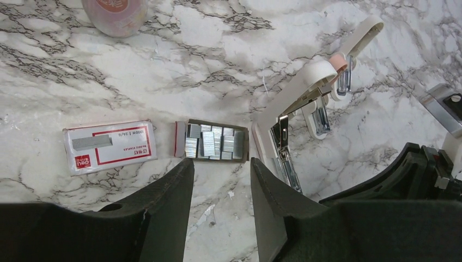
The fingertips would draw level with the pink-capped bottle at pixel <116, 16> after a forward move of 0.103 meters.
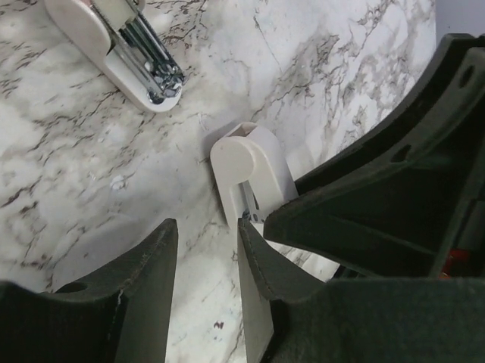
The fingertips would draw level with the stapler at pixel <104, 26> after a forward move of 0.039 meters.
